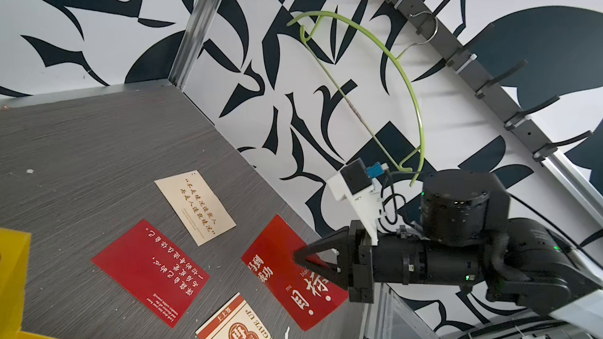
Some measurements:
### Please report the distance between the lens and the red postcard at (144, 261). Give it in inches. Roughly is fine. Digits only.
16

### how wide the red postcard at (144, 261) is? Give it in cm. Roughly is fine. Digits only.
10

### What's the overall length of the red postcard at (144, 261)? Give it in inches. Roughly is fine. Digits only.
6

